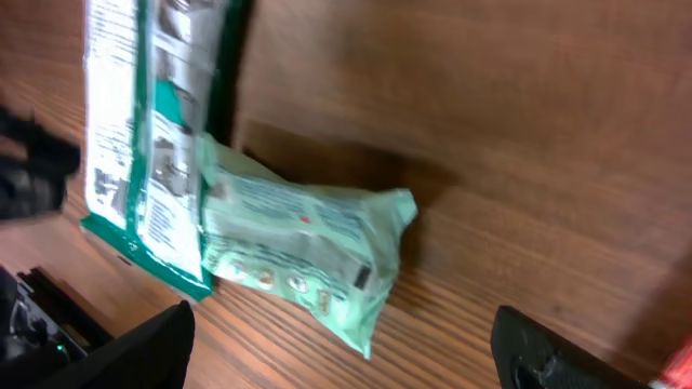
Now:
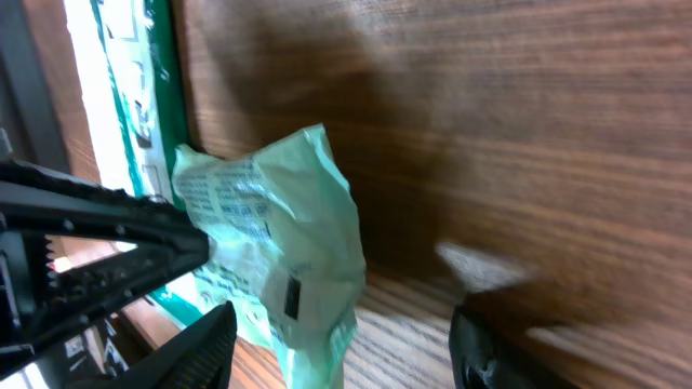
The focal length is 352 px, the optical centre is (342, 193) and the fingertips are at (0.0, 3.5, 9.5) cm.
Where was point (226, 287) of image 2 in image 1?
[267, 260]
